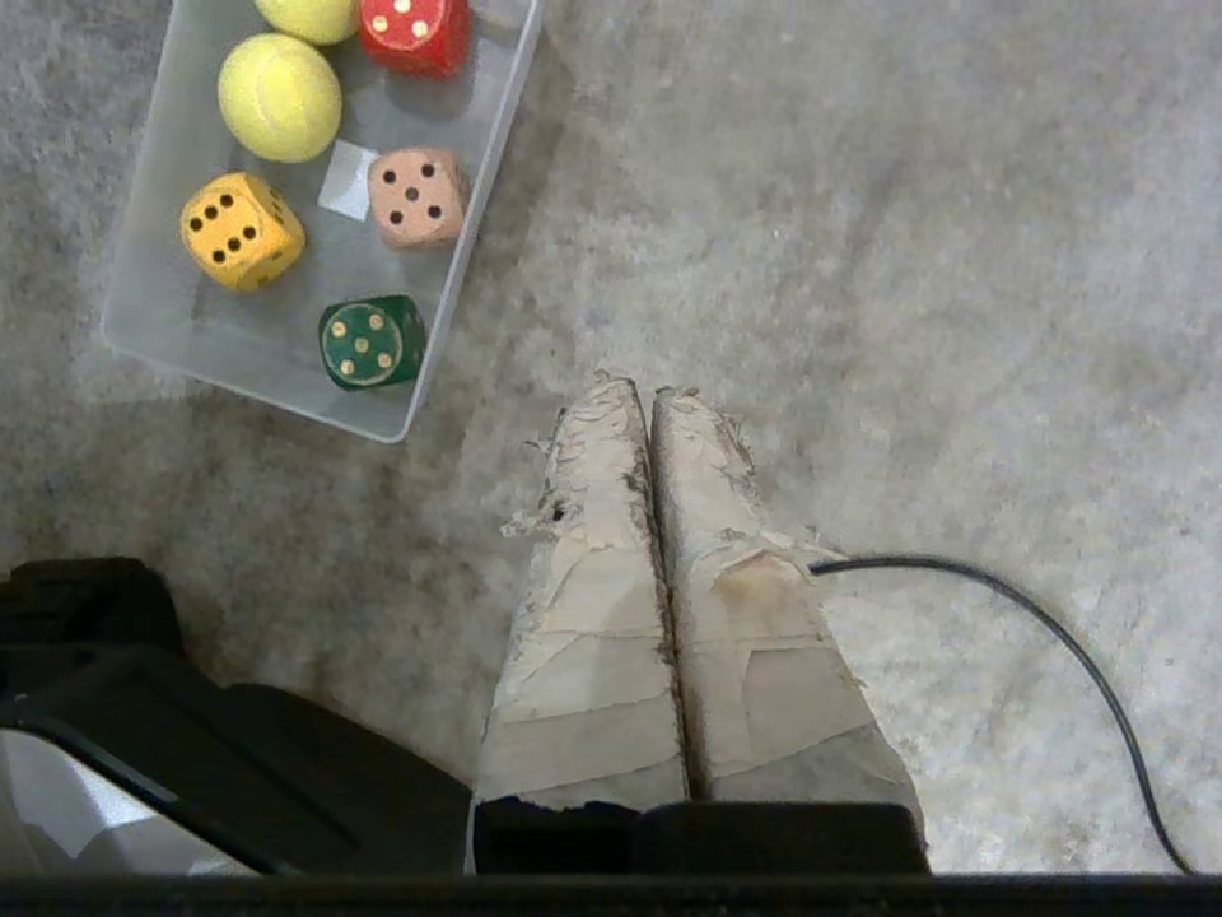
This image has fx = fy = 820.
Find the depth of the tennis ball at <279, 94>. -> 17.4 inches
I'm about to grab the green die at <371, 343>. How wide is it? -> 2.4 inches
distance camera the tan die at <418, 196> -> 18.0 inches
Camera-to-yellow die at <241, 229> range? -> 18.0 inches
